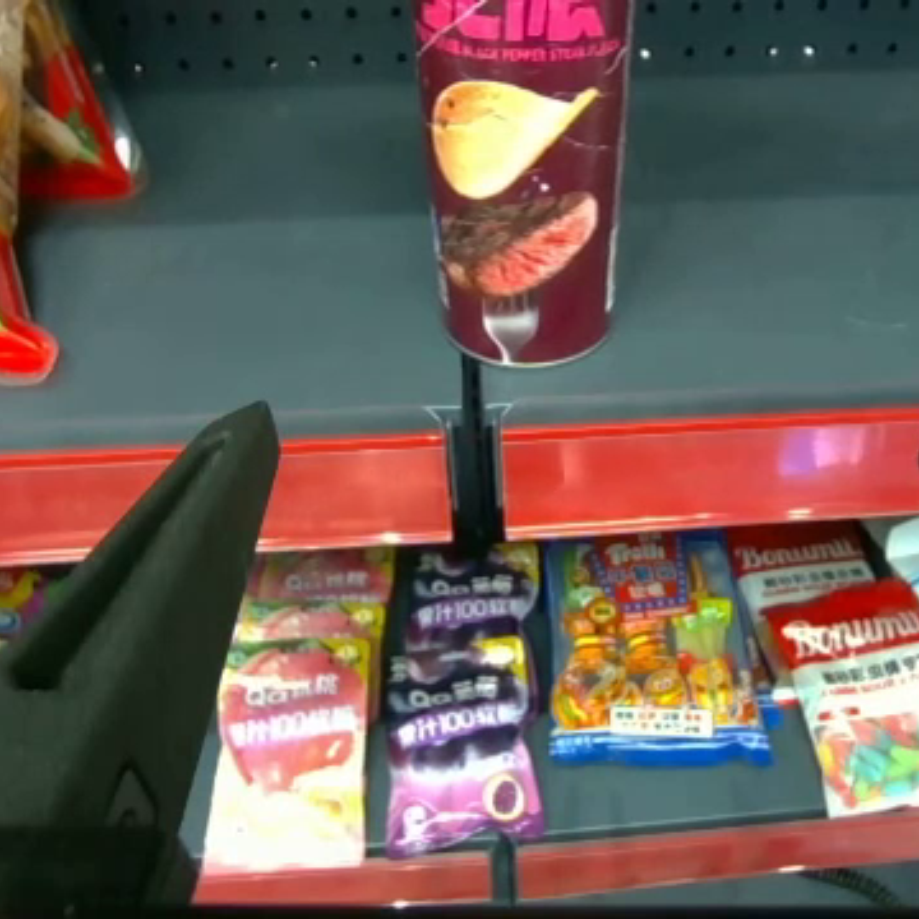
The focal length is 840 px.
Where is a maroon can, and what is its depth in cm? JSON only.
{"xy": [522, 167], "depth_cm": 24.2}
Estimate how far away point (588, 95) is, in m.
0.230
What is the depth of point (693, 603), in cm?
68.6
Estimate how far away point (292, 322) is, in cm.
32.0
